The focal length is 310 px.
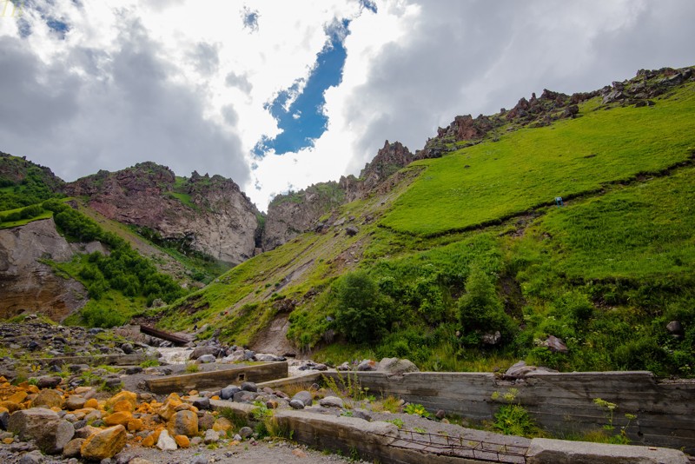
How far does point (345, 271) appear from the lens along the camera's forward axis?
102 feet

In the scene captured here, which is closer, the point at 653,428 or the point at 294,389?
the point at 653,428

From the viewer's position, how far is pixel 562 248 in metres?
19.5

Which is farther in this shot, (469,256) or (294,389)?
(469,256)

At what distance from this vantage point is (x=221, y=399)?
10211 mm

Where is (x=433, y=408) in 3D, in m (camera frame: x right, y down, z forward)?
(3.10, 6.35, 10.99)

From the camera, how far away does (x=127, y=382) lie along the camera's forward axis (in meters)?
10.8

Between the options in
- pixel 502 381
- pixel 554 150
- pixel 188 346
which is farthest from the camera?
pixel 554 150

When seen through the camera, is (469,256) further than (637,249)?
Yes

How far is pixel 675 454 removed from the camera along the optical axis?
13.6ft

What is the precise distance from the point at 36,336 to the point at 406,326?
2368cm

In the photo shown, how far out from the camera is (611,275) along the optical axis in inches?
563

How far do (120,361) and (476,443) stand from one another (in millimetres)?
18508

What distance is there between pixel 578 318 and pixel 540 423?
5963mm

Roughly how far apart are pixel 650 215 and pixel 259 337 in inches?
1216

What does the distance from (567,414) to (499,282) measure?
427 inches

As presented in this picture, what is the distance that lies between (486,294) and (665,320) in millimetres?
5939

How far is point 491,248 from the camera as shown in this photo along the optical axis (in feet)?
75.9

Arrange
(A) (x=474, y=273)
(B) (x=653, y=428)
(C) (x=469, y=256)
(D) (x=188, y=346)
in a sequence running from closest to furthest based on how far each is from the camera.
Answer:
(B) (x=653, y=428)
(A) (x=474, y=273)
(C) (x=469, y=256)
(D) (x=188, y=346)

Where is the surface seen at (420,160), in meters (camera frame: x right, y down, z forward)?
(18.27, -17.83, 76.19)

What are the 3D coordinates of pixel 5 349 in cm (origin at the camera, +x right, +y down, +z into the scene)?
(-1840, 634, 1648)

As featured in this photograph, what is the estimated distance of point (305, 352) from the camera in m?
22.2

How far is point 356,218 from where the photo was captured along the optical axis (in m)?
53.1
